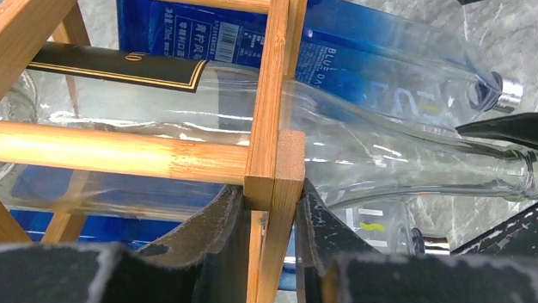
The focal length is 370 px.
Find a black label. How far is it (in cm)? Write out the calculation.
Location: (137, 68)
Edge pixels: (35, 56), (199, 76)
Size in pixels = sqrt((199 - 35)^2 + (76 - 56)^2) = 165 px
Real size ≈ 7.2 cm
Depth = focal length * real size / size in pixels = 370 * 7.2 / 165 = 16.1 cm
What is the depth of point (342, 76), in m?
0.272
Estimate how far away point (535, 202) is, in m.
0.370
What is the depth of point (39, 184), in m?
0.170
